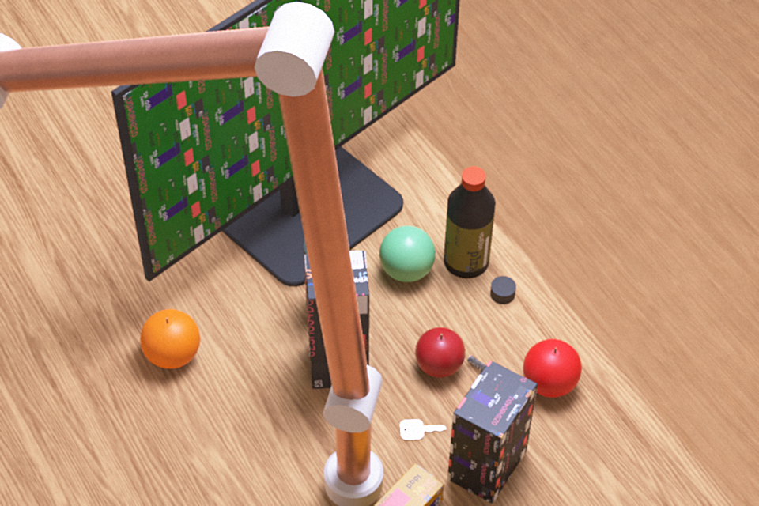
Give the depth of the bottle at (469, 225) relative to the camera. Tell me briefly.

2.0 m or so.

What distance is the key at (417, 429) from the camera at? Tell me briefly.

Looks like 1.9 m.

From where the camera sits, does point (514, 232) lie nearer than the monitor at (240, 141)? Reply YES or NO.

NO.

